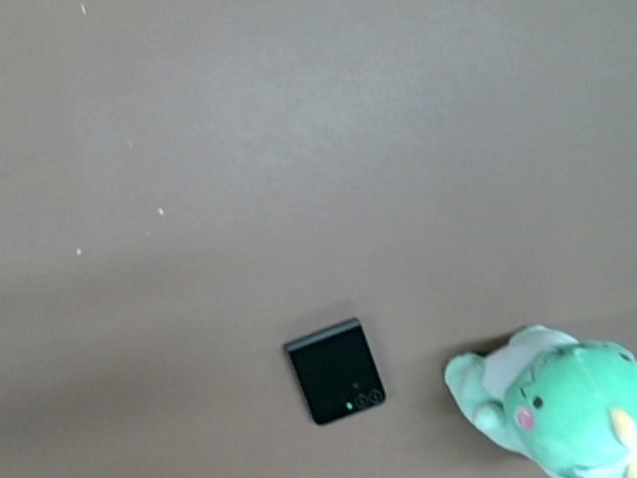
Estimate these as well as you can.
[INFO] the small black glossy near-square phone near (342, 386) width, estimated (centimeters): 7.2
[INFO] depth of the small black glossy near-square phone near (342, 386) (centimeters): 61.5
